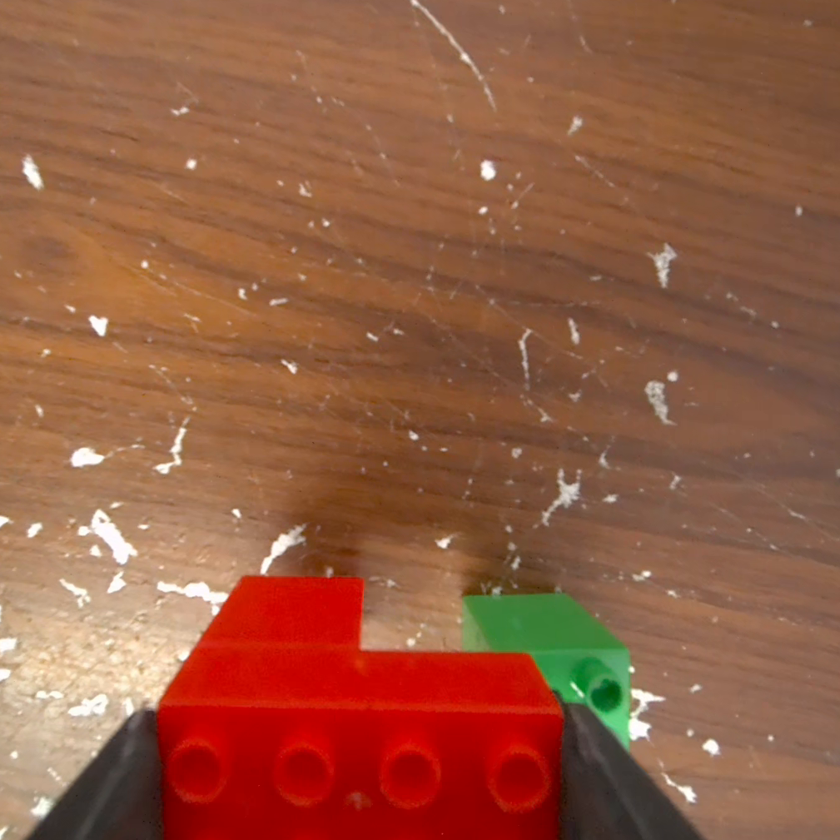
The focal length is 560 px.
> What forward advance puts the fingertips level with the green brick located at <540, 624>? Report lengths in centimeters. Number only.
5
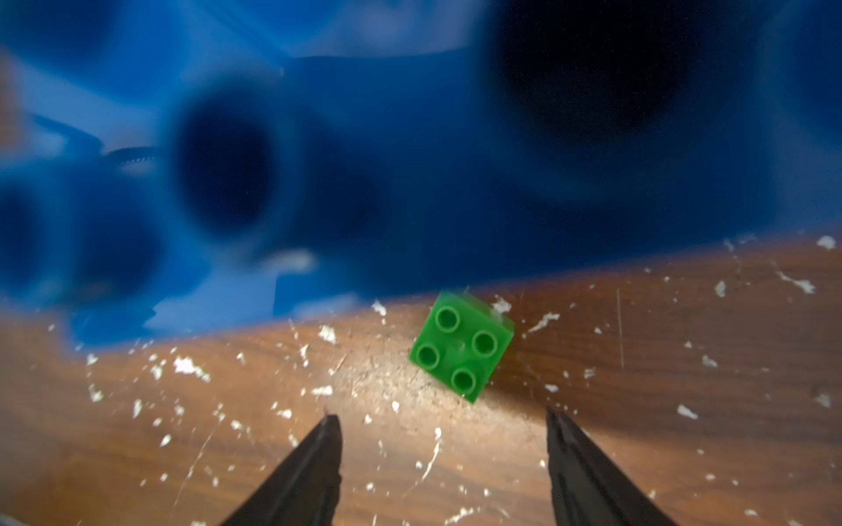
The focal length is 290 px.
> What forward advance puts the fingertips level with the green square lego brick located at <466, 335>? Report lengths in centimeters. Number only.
3
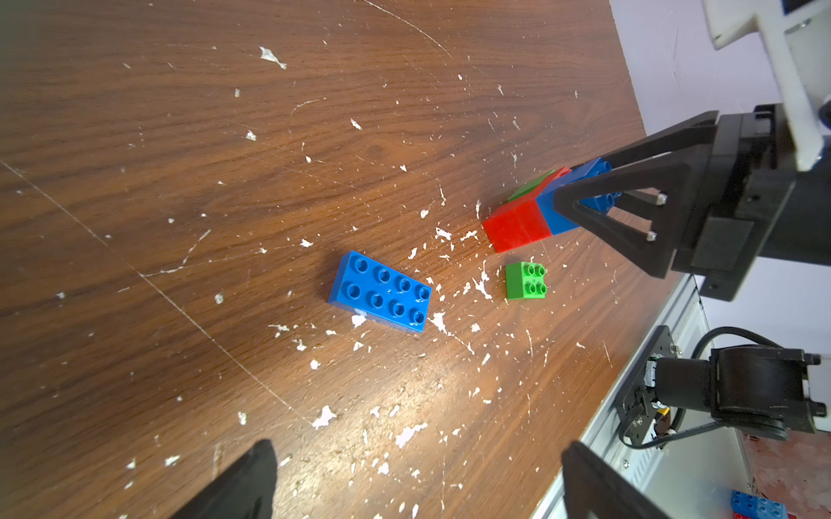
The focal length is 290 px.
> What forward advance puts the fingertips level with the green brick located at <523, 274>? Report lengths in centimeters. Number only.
18
